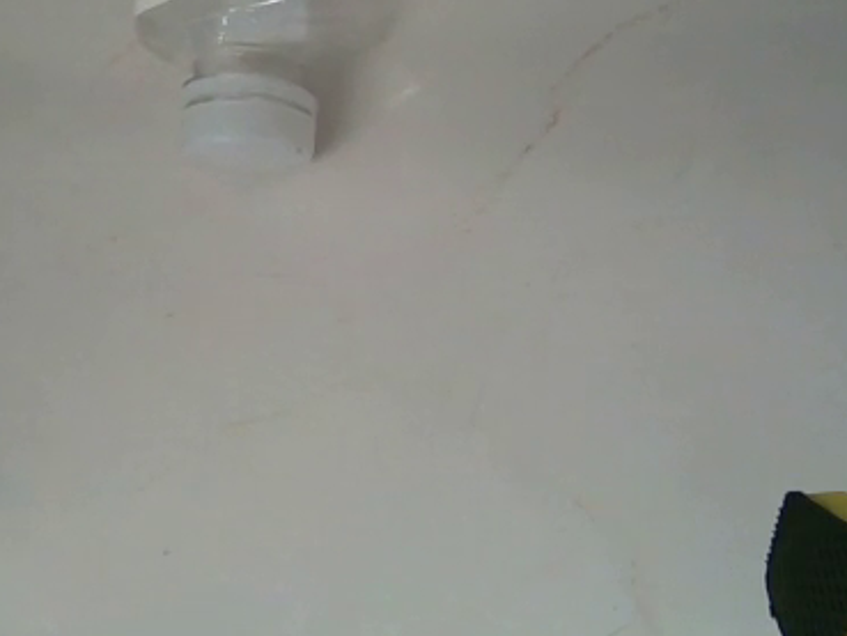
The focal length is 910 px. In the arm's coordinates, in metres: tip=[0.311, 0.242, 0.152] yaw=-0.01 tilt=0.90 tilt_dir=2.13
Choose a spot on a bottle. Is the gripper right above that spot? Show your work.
Bottle: at (232, 8)
Where the gripper would land: (678, 493)
Offset right in the image ≈ -0.098 m
Offset up in the image ≈ 0.131 m
Image right, in the arm's axes = (cos(yaw), sin(yaw)) = (cos(-0.01), sin(-0.01)) = (1.000, -0.010)
Image up, in the arm's axes = (-sin(yaw), cos(yaw)) = (0.010, 1.000)
Move = offset right × image right + offset up × image up = -0.098 × (1.000, -0.010) + 0.131 × (0.010, 1.000) = (-0.097, 0.132) m
Goal = tip + move = (0.311, 0.242) + (-0.097, 0.132) = (0.214, 0.374) m
Distance to move = √((-0.097)² + 0.132²) = 0.164 m
Lined up (within 0.02 m)? 0.164 ≥ 0.02, so no
